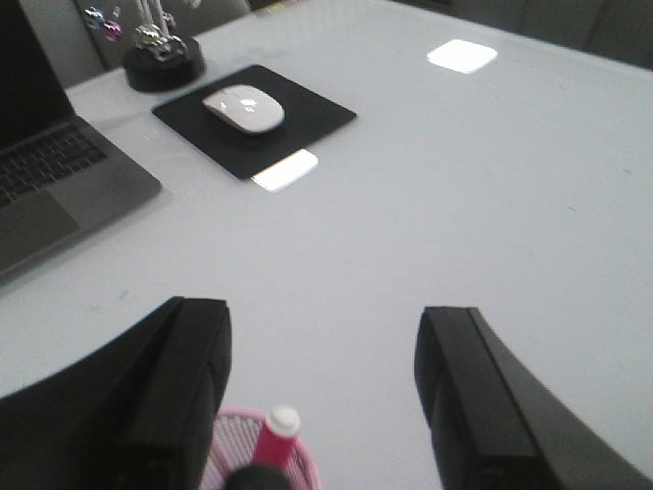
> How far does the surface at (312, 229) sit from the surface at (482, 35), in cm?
43.1 cm.
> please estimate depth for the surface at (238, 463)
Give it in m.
0.250 m.
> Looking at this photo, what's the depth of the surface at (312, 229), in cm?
45.1 cm.
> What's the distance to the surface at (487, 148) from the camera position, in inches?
20.3 in.
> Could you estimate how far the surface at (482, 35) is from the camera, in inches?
27.6 in.
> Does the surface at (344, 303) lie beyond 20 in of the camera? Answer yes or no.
No.
